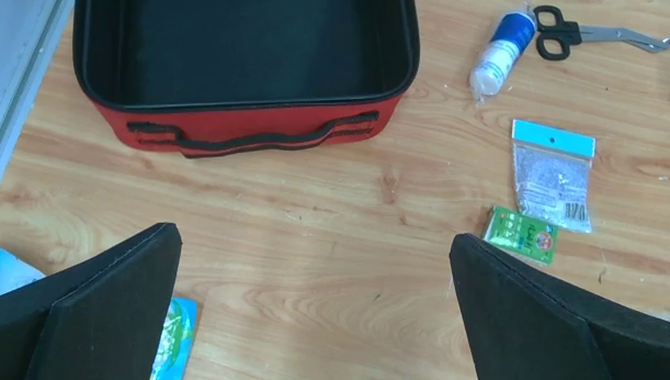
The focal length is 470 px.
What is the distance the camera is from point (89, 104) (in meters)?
0.406

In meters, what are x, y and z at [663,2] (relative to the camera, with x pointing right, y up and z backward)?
(0.352, 0.201, -0.512)

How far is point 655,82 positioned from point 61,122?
56.9 centimetres

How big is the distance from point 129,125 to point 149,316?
0.253 metres

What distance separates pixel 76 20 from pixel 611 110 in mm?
479

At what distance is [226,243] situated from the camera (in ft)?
1.279

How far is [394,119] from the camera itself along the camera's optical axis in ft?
1.437

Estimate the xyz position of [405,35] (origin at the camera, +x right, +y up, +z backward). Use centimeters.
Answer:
(5.4, 12.1, -37.0)

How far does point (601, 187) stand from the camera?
1.460ft

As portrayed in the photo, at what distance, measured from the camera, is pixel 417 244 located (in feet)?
1.344

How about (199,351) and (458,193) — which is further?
(458,193)

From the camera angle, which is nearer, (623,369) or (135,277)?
(623,369)

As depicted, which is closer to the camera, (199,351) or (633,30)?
(199,351)

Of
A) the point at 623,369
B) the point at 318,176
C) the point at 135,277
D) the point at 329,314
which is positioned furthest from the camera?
the point at 318,176

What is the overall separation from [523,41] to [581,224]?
17.5cm

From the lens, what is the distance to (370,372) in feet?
1.239

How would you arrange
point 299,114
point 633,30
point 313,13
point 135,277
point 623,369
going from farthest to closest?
1. point 633,30
2. point 313,13
3. point 299,114
4. point 135,277
5. point 623,369

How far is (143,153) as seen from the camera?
1.315 feet

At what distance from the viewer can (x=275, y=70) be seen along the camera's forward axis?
1.414 feet

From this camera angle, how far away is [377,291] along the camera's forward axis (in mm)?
395

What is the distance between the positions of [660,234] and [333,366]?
0.319 m

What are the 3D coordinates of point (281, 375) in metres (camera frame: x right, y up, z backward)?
(-0.042, -0.143, -0.369)

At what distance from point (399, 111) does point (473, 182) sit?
93 mm
